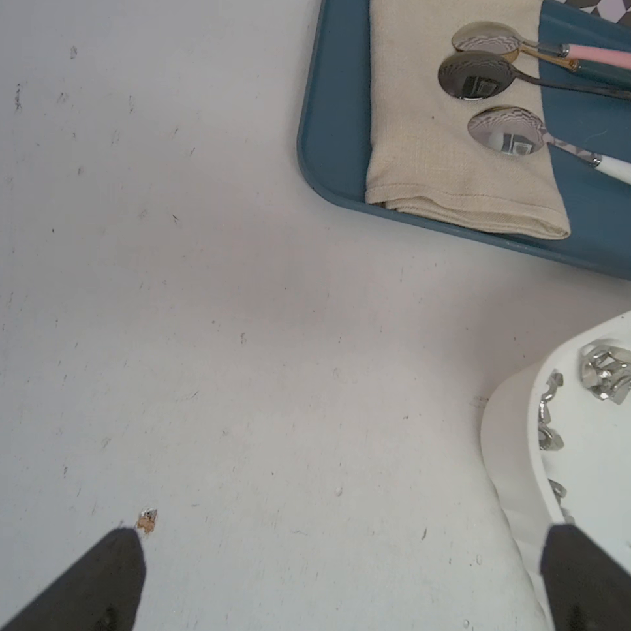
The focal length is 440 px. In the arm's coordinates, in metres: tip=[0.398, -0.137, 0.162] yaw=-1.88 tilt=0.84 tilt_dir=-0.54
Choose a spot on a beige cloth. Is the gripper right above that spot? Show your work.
Beige cloth: pixel (438, 140)
Spot straight below the gripper: (236, 476)
Gap right in the picture ≈ 0.122 m
Gap up in the picture ≈ 0.193 m
Picture right, in the arm's axes = (cos(yaw), sin(yaw)) = (cos(-1.88), sin(-1.88)) = (-0.304, -0.953)
Picture up, in the arm's axes = (-sin(yaw), cos(yaw)) = (0.953, -0.304)
Move = gap right * picture right + gap up * picture up = 0.122 * (-0.304, -0.953) + 0.193 * (0.953, -0.304) = (0.147, -0.175) m
New position = tip + move = (0.398, -0.137) + (0.147, -0.175) = (0.545, -0.312) m
Distance to move = sqrt(0.147^2 + (-0.175)^2) = 0.229 m
Lined up (within 0.02 m)? 0.229 >= 0.02, so no
